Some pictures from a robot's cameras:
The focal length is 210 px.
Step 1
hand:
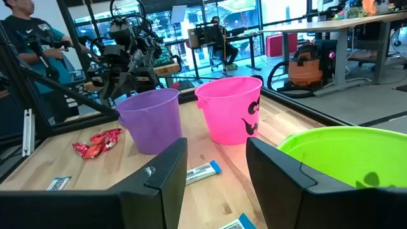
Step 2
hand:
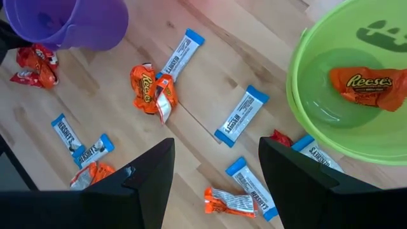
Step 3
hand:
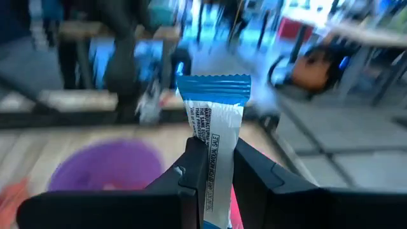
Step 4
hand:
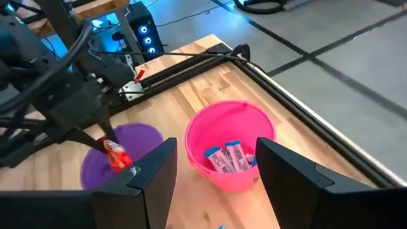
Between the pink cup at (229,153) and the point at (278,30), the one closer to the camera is the pink cup at (229,153).
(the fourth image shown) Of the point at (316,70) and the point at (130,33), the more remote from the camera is the point at (316,70).
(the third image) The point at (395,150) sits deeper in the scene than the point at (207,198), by 1.8 m.
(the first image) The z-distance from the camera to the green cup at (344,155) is 0.2 m.
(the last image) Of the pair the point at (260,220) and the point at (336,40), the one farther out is the point at (336,40).
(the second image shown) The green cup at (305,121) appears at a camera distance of 0.2 m.
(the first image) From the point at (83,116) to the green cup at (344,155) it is 0.8 m.
